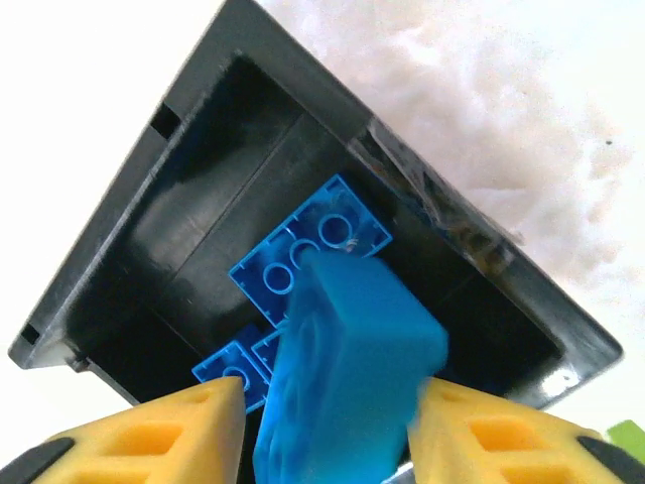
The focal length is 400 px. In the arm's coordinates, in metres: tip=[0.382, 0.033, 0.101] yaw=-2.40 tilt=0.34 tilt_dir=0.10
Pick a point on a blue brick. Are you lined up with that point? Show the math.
Blue brick: at (343, 373)
Spot straight below the gripper: (325, 396)
Gap right in the image: about 0.007 m
Gap up in the image: about 0.015 m
Image right, in the arm's axes = (cos(yaw), sin(yaw)) = (cos(-2.40), sin(-2.40)) = (-0.737, -0.675)
Image up, in the arm's axes = (-sin(yaw), cos(yaw)) = (0.675, -0.737)
Move = gap right * image right + gap up * image up = 0.007 * (-0.737, -0.675) + 0.015 * (0.675, -0.737) = (0.005, -0.016) m
Goal = tip + move = (0.382, 0.033) + (0.005, -0.016) = (0.387, 0.017) m
Distance to move = sqrt(0.005^2 + (-0.016)^2) = 0.017 m
Lined up (within 0.02 m)? 0.017 < 0.02, so yes
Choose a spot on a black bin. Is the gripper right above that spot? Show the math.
Black bin: at (131, 203)
Spot straight below the gripper: (325, 396)
Gap right in the image: about -0.057 m
Gap up in the image: about 0.043 m
Image right, in the arm's axes = (cos(yaw), sin(yaw)) = (cos(-2.40), sin(-2.40)) = (-0.737, -0.675)
Image up, in the arm's axes = (-sin(yaw), cos(yaw)) = (0.675, -0.737)
Move = gap right * image right + gap up * image up = -0.057 * (-0.737, -0.675) + 0.043 * (0.675, -0.737) = (0.071, 0.007) m
Goal = tip + move = (0.382, 0.033) + (0.071, 0.007) = (0.453, 0.040) m
Distance to move = sqrt(0.071^2 + 0.007^2) = 0.071 m
Lined up (within 0.02 m)? 0.071 >= 0.02, so no
